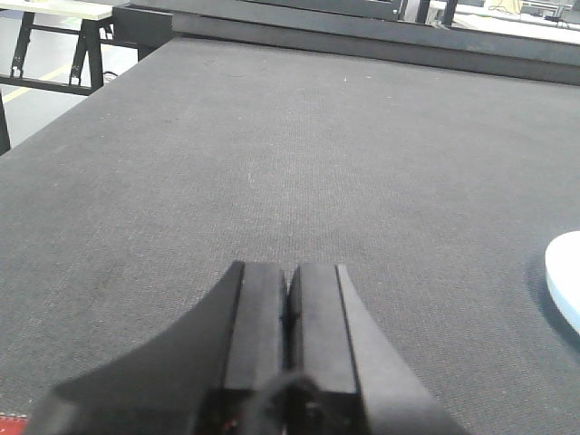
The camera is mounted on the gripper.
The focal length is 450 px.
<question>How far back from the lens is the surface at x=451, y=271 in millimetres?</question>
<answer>Approximately 330 mm.</answer>
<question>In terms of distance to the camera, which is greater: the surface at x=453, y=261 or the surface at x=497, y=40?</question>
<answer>The surface at x=497, y=40.</answer>
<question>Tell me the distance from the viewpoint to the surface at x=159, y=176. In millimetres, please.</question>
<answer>Approximately 417 mm.</answer>
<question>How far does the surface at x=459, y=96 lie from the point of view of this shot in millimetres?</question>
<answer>Approximately 801 mm.</answer>
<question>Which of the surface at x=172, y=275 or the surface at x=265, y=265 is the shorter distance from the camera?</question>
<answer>The surface at x=265, y=265.</answer>
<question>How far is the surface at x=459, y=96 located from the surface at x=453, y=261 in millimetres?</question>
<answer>Approximately 546 mm.</answer>
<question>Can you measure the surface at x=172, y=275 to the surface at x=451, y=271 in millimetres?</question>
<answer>Approximately 200 mm.</answer>
